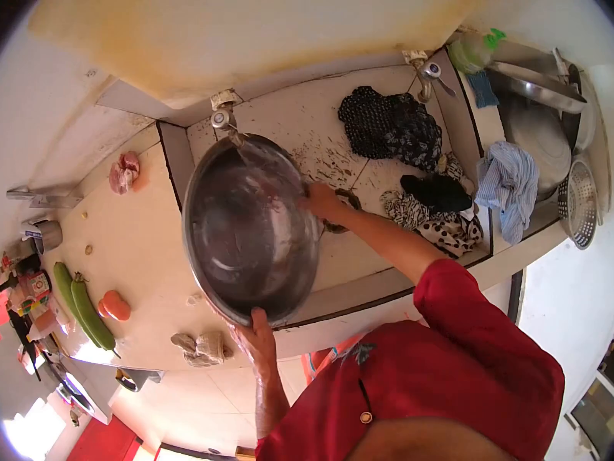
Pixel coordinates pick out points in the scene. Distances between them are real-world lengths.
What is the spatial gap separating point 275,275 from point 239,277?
0.08 meters

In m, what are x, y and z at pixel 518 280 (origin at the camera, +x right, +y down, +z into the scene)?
(1.561, 0.369, 1.181)

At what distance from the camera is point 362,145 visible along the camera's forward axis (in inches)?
20.45

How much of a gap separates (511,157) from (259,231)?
0.58 meters

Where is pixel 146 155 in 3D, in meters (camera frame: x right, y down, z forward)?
(-0.362, -0.167, 0.417)

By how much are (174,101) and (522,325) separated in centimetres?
225.3

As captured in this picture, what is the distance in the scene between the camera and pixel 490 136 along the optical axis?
393 mm

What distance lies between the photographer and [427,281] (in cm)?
28.8

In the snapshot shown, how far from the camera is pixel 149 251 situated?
46.2cm

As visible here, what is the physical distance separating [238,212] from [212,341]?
1.032ft

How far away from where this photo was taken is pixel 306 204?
0.51 metres

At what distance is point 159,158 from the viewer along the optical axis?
1.368ft

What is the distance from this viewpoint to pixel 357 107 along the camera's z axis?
0.47 m

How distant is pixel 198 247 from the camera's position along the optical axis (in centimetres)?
39.4

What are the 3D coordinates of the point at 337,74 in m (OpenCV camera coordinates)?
(0.072, -0.388, 0.489)

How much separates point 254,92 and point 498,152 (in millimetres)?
580

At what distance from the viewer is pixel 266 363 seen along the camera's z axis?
318 millimetres
